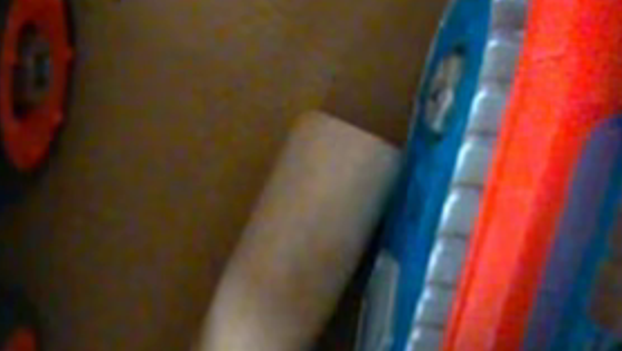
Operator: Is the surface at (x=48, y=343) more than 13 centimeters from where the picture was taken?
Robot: No.
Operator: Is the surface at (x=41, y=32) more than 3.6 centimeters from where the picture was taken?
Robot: Yes.
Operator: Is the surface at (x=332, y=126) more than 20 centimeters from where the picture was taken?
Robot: No.
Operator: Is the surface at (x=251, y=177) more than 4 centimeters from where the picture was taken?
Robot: Yes.
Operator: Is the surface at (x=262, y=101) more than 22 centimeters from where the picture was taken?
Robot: No.
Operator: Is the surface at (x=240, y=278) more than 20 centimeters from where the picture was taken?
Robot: No.
